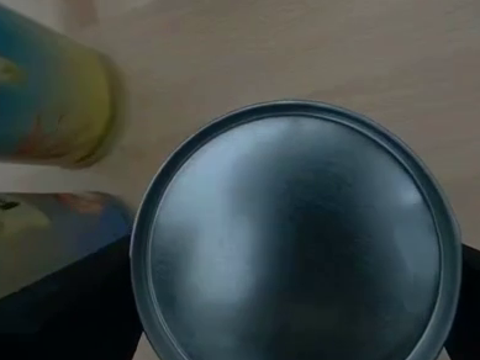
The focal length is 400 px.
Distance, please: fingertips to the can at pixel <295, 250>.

1 inch

